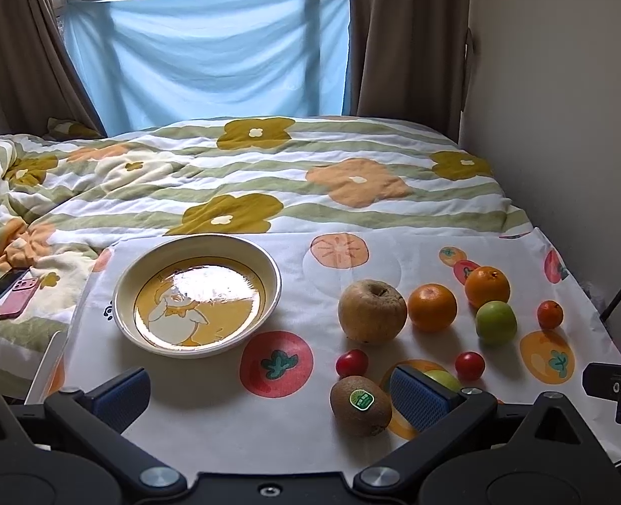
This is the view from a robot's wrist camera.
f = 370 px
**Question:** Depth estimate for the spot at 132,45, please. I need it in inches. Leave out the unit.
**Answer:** 54.2

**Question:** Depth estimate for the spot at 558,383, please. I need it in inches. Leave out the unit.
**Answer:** 14.0

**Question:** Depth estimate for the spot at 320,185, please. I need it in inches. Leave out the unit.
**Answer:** 40.5

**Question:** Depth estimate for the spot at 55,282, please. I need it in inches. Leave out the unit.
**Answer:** 28.1

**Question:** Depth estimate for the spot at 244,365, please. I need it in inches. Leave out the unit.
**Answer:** 14.7

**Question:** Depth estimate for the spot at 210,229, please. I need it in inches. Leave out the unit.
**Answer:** 33.7

